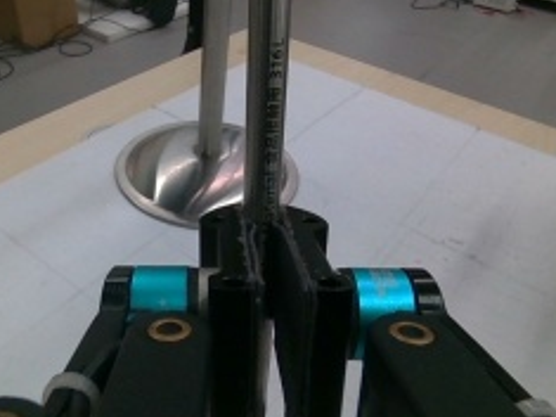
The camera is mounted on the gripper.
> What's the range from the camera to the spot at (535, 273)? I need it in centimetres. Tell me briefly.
38 cm, roughly.
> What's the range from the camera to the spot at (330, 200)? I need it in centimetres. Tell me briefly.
41 cm, roughly.
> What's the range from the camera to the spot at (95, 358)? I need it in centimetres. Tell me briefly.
7 cm, roughly.
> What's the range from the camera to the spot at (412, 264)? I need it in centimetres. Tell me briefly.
37 cm, roughly.
